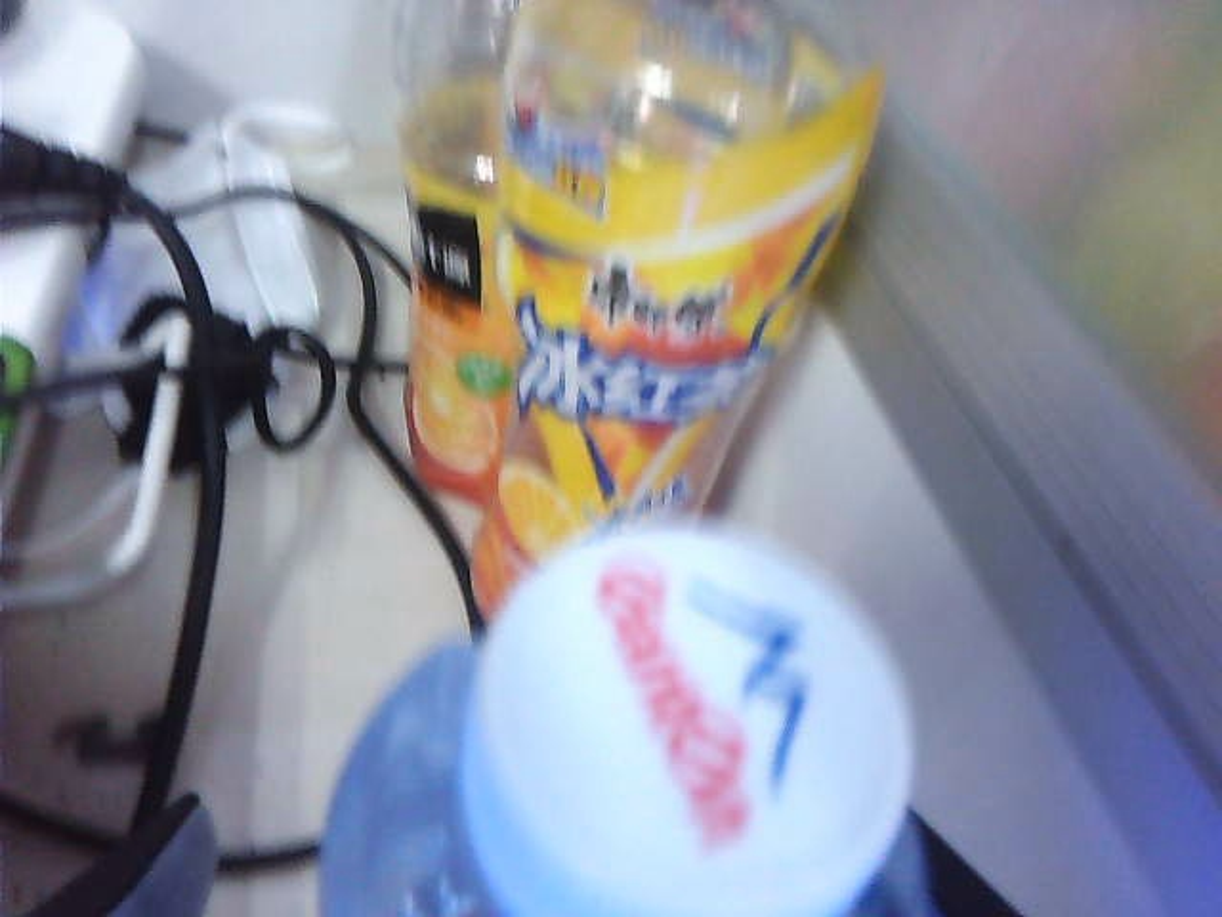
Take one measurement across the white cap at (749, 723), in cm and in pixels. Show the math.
True size ≈ 3.3 cm
Endpoints: (468, 723), (907, 723)
Size in pixels = 907 − 468 = 439 px
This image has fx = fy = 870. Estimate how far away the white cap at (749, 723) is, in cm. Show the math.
Depth = focal length × true size / size in pixels = 870 × 3.3 / 439 = 6.5 cm
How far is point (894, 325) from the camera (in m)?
0.165
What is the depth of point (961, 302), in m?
0.152
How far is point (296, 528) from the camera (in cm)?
28.2
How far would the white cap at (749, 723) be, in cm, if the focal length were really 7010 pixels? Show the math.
Depth = focal length × true size / size in pixels = 7010 × 3.3 / 439 = 52.7 cm
